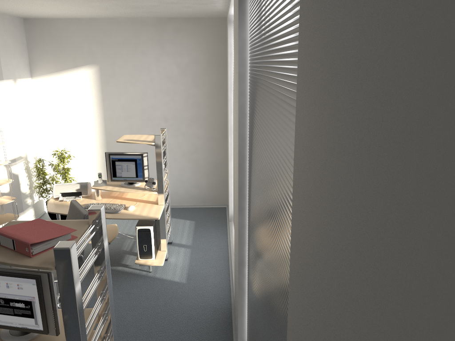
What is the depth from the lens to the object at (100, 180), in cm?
485.5
